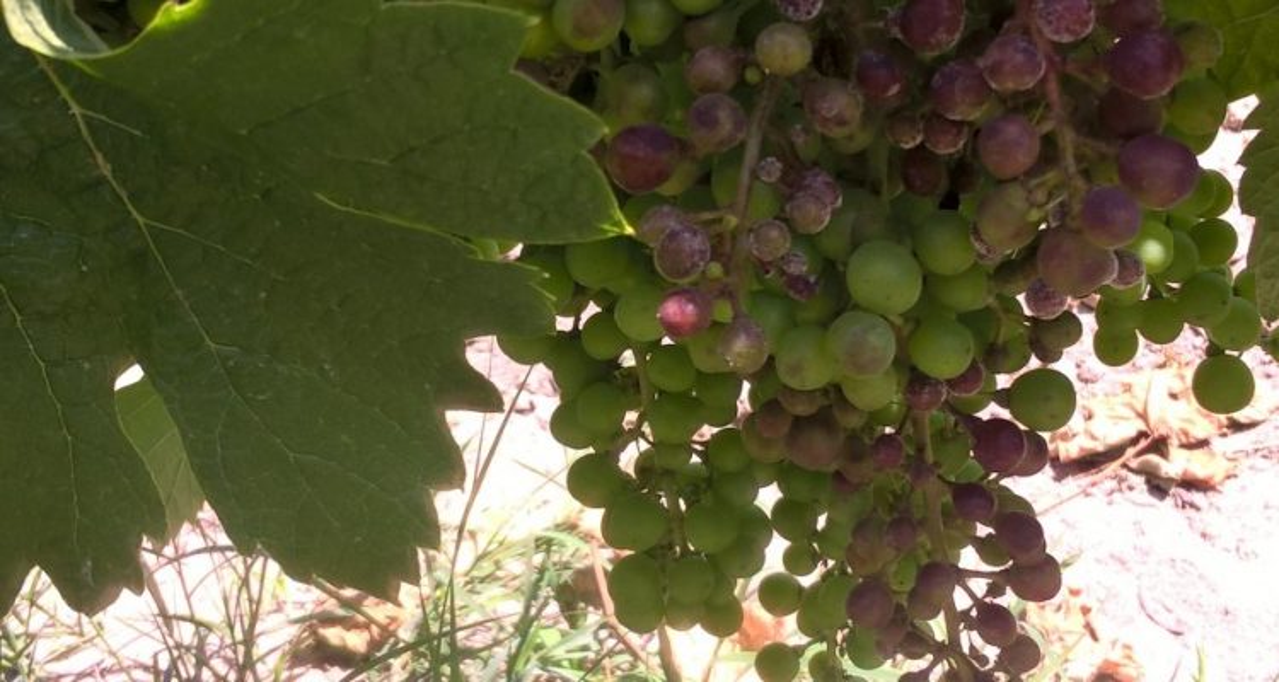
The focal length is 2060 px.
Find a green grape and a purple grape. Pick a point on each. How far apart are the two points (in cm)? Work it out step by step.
Green grape: pixel (884, 278), depth ~ 37.0 cm
Purple grape: pixel (1145, 63), depth ~ 34.7 cm
Offset in the image plane ~ 5.4 cm
Depth offset = 37.0 - 34.7 = 2.3 cm
Total distance = sqrt(offset in the image plane**2 + depth offset**2) = sqrt(5.4**2 + 2.3**2) = 5.9 cm
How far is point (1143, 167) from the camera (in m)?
0.35
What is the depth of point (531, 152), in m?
0.37
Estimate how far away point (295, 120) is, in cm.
37.6
